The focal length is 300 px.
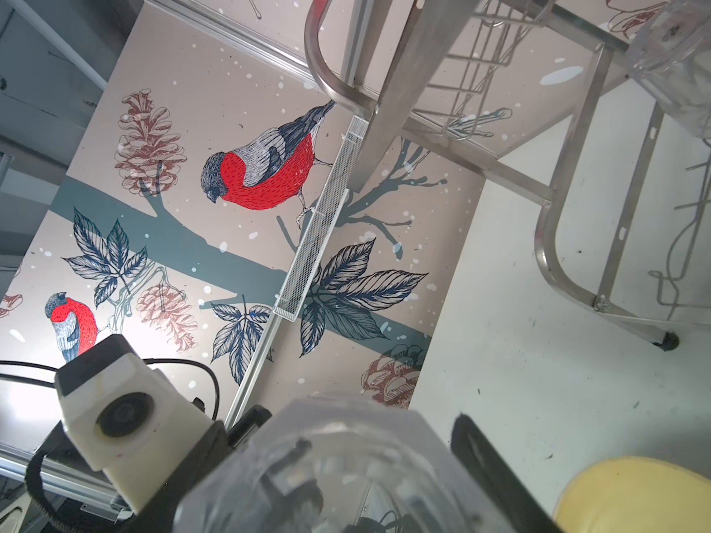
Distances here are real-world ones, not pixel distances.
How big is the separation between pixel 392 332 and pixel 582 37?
61.3cm

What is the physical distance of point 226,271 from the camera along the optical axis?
71.3cm

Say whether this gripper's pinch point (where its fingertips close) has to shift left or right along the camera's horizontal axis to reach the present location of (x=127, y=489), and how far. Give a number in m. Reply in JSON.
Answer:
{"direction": "left", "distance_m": 0.099}

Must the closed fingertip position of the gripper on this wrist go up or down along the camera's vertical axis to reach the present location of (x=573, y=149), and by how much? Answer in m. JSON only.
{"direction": "up", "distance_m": 0.151}

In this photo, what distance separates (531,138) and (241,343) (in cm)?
80.6

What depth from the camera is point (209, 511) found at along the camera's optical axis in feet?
0.259

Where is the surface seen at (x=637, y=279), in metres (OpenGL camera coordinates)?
(0.304, -0.012, -0.342)

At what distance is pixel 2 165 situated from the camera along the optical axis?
1.728 metres

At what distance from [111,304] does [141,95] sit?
1.549 ft

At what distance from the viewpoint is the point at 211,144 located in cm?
71.3

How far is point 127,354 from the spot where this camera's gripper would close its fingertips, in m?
0.105

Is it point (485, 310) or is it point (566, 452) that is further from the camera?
point (485, 310)

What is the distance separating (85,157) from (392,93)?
2.842 ft

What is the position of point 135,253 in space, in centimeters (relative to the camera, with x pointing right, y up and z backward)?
(-52.1, 2.9, -67.8)

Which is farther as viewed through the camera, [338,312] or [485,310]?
[338,312]

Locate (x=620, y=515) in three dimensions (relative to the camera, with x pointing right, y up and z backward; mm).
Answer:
(206, -182, -248)

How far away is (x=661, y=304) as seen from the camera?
0.312 meters

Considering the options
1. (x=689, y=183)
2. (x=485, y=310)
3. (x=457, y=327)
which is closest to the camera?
(x=689, y=183)

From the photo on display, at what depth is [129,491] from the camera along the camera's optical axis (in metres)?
0.135

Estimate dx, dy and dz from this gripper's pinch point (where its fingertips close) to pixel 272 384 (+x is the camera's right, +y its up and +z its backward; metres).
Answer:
(-0.197, -0.220, -0.630)

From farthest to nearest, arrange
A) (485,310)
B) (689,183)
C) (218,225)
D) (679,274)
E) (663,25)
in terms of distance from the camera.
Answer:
1. (218,225)
2. (485,310)
3. (689,183)
4. (679,274)
5. (663,25)

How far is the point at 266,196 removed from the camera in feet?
2.412

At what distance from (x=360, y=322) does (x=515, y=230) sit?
394 mm

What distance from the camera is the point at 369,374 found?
76.2 centimetres

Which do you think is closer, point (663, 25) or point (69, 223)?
point (663, 25)

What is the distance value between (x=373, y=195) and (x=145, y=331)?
633mm

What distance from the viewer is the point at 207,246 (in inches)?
27.85
